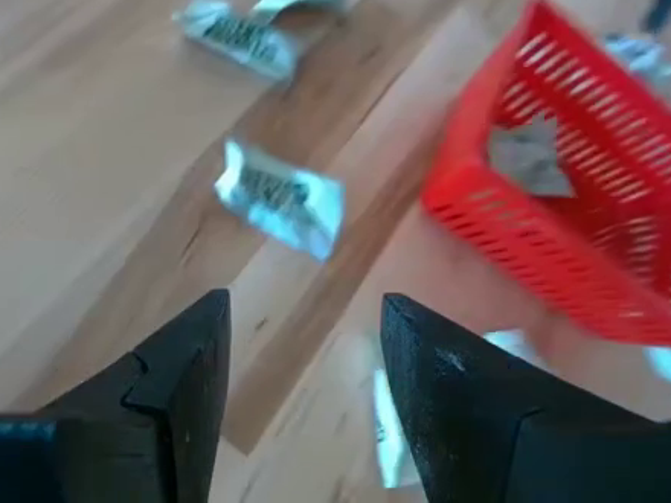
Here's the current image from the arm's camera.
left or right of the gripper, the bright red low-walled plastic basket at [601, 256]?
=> Right.
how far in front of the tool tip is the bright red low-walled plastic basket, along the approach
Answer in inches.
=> 3.3 in.
